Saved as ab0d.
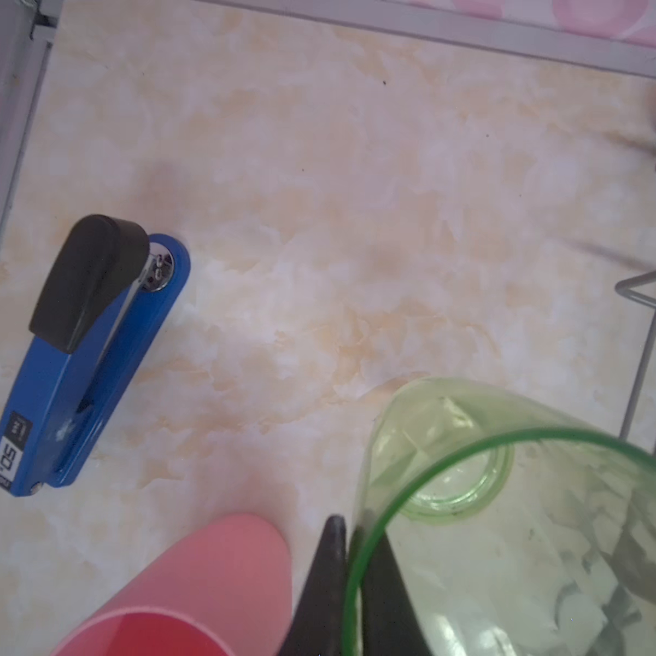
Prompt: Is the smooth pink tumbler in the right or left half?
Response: left

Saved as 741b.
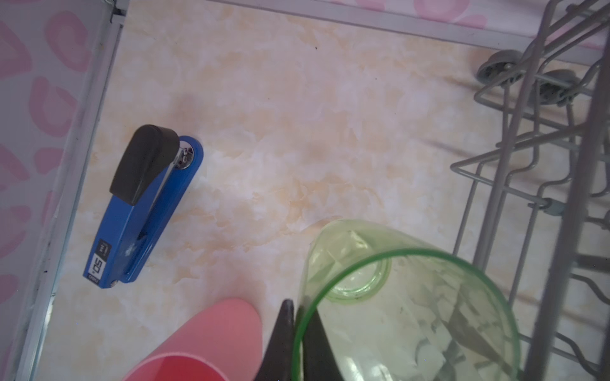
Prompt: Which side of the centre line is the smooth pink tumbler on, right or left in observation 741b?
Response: left

